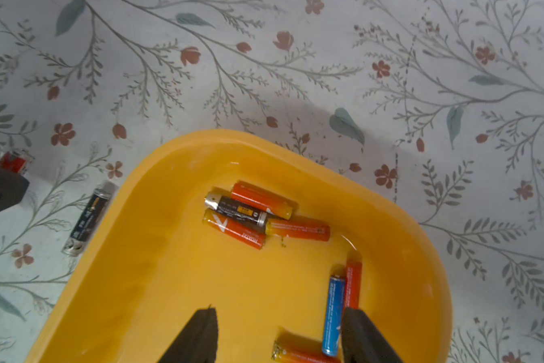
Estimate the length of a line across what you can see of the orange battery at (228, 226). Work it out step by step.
Real size ≈ 4.3 cm
Opposite edges: (204, 214), (263, 244)
Size in the image = √((263 − 204)² + (244 − 214)²) = 66 px
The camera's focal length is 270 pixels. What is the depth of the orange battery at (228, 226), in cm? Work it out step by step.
Depth = focal length × real size / size in the image = 270 × 4.3 / 66 = 17.6 cm
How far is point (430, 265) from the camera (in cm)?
12.8
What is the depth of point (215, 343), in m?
0.099
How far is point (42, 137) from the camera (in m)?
0.197
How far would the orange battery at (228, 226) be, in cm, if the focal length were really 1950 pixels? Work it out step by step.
Depth = focal length × real size / size in the image = 1950 × 4.3 / 66 = 127.0 cm
